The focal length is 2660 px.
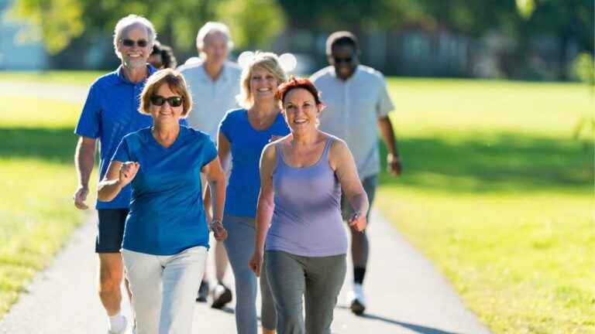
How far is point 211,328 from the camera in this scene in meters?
15.9

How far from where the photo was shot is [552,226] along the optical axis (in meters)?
29.8

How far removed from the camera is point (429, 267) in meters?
22.0

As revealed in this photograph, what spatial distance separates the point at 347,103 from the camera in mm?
18224

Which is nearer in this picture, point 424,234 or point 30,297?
point 30,297

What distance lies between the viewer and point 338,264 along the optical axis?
1195cm

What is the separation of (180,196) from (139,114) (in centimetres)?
233

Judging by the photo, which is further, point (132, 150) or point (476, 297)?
point (476, 297)

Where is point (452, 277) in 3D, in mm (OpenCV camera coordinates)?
(1209, 869, 20817)

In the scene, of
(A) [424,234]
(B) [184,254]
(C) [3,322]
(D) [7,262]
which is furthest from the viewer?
(A) [424,234]

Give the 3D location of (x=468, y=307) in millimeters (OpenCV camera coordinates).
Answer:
(1148, 945, 17898)

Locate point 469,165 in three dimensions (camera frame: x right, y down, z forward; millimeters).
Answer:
(3289, -37, 50793)

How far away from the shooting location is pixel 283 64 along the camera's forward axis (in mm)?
14297

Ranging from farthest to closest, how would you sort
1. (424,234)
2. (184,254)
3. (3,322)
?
(424,234) > (3,322) > (184,254)

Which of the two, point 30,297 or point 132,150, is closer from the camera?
point 132,150

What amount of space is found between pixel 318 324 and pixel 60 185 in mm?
24604

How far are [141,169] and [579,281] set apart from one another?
10098 millimetres

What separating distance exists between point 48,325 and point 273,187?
4365mm

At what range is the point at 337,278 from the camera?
12015 millimetres

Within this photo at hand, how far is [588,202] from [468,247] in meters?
11.9

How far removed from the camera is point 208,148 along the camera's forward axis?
12.1 meters

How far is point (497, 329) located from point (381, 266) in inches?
225

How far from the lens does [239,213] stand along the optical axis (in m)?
13.8
